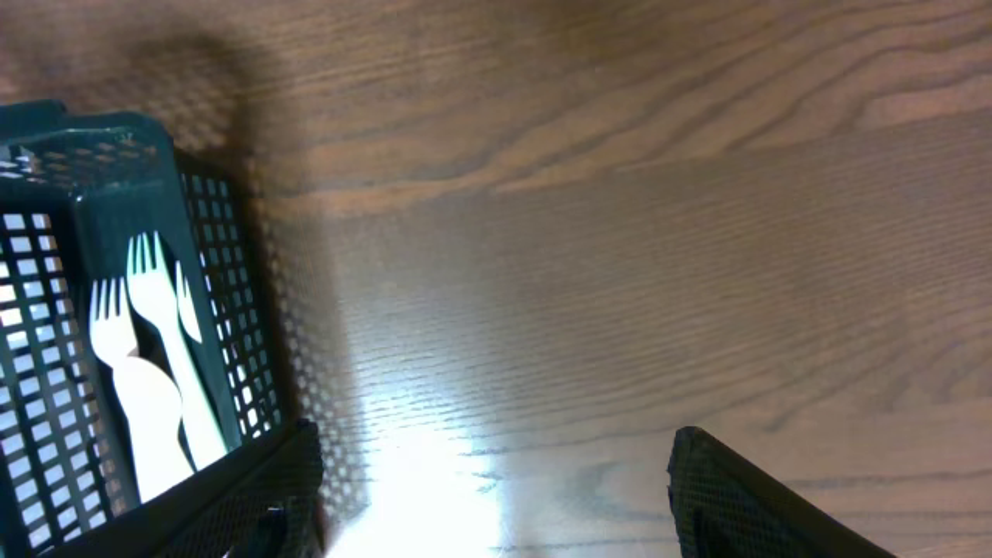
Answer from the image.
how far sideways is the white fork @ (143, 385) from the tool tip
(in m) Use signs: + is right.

-0.209

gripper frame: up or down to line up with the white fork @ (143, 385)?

down

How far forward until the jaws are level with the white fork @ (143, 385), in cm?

17.0

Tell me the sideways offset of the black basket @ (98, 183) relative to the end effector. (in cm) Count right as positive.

-22.8

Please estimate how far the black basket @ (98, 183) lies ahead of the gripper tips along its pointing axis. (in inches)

8.3

